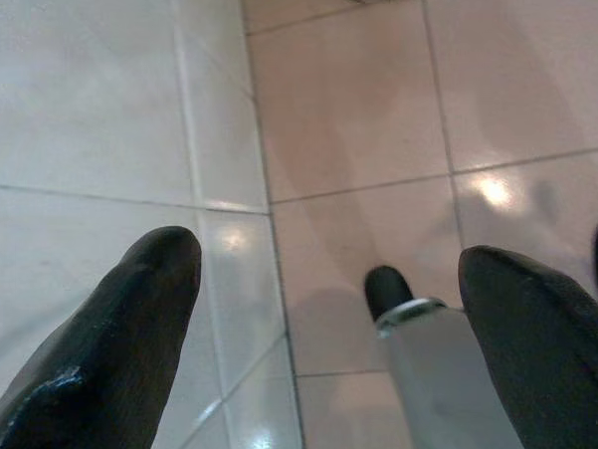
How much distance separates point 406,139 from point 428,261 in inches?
7.44

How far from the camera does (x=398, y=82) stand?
2.050 ft

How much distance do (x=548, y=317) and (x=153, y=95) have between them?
338 millimetres

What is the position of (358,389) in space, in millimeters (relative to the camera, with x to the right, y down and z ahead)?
(94, 261, 638)

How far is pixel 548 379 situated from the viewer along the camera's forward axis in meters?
0.068

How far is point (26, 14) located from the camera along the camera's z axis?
0.710 ft

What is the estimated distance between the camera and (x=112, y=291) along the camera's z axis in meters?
0.069

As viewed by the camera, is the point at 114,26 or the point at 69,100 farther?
the point at 114,26

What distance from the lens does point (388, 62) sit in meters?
0.628

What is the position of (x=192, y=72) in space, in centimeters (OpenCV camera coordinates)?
(-11.0, -15.8, 42.1)

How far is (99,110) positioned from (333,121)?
43.1cm

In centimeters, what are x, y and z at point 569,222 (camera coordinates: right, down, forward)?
(38.7, -0.3, 57.2)

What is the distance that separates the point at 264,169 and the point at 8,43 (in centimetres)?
46.9

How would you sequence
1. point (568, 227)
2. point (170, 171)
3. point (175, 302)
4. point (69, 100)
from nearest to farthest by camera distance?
point (175, 302) → point (69, 100) → point (170, 171) → point (568, 227)

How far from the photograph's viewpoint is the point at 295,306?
2.140ft

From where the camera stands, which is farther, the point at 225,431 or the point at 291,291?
the point at 291,291

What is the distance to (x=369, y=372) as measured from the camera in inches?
24.97

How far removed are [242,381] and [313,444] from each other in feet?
0.960

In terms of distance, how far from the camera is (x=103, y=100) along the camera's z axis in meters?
0.271

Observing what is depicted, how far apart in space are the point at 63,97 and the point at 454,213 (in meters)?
0.528

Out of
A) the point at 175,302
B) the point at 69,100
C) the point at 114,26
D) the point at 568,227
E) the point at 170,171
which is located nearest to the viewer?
the point at 175,302

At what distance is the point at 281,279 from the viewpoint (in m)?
0.656

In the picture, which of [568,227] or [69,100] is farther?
[568,227]
